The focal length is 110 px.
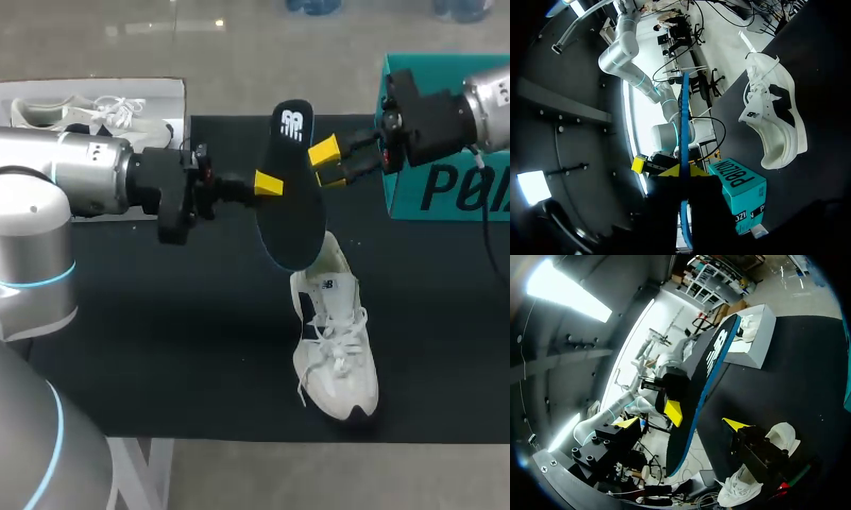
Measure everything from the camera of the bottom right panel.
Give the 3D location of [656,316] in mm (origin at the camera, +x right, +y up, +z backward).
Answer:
(-1048, 2697, -4183)

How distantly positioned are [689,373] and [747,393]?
705mm

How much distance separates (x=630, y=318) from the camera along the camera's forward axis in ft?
12.819

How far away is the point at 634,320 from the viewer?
156.61 inches

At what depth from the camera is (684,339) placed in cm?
225.1

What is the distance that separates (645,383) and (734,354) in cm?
36.3

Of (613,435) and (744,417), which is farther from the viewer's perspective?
(744,417)

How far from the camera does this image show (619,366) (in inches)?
171.75

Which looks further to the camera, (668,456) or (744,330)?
(744,330)

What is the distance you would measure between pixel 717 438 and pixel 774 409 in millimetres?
251

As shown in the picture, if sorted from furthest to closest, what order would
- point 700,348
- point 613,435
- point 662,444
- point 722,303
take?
point 722,303 > point 662,444 > point 700,348 > point 613,435

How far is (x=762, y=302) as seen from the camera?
1.462 meters

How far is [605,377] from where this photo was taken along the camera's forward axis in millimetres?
4312

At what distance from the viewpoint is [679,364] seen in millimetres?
332

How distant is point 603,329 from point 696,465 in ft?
15.282

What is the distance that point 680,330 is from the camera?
383.9 centimetres

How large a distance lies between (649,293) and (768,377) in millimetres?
5405

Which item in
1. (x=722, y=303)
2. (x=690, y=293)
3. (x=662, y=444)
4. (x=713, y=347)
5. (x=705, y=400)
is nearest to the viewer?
(x=713, y=347)

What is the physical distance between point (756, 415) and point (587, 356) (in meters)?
3.862

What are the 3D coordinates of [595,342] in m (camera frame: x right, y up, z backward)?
(-3.013, 1.320, -2.984)

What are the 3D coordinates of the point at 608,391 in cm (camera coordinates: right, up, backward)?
(-334.2, -53.5, -441.7)

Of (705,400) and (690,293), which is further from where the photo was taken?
(690,293)

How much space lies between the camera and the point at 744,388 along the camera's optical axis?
15.59 inches
